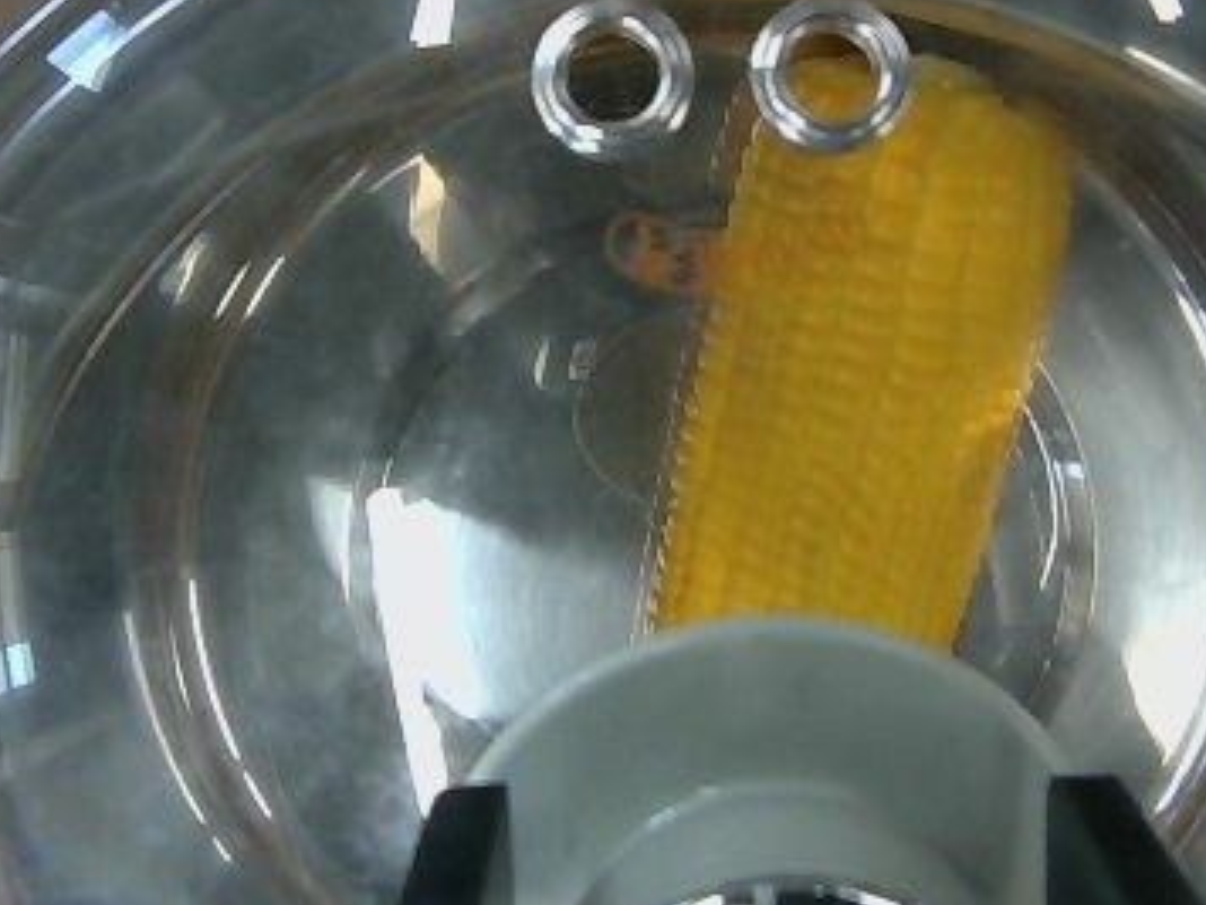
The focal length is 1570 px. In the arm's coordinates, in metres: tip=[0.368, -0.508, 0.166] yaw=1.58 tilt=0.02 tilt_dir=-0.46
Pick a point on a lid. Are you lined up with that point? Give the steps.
Lid: at (218, 449)
Going straight down, the gripper lands at: (777, 859)
Error right in the image ≈ -0.085 m
Error up in the image ≈ 0.021 m
Image right, in the arm's axes = (cos(yaw), sin(yaw)) = (cos(1.58), sin(1.58)) = (-0.009, 1.000)
Image up, in the arm's axes = (-sin(yaw), cos(yaw)) = (-1.000, -0.009)
Move = error right × image right + error up × image up = -0.085 × (-0.009, 1.000) + 0.021 × (-1.000, -0.009) = (-0.020, -0.085) m
Target = tip + move = (0.368, -0.508) + (-0.020, -0.085) = (0.348, -0.593) m
Length of the move = √((-0.020)² + (-0.085)²) = 0.087 m
Lined up (within 0.02 m)? 0.087 ≥ 0.02, so no
